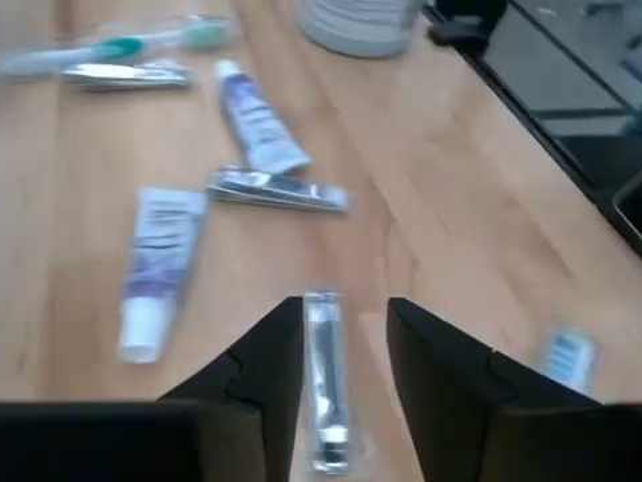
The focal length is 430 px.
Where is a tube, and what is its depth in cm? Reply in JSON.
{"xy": [276, 155], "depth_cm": 26.5}
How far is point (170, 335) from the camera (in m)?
0.20
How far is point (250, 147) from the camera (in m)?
0.27
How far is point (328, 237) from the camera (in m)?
0.24
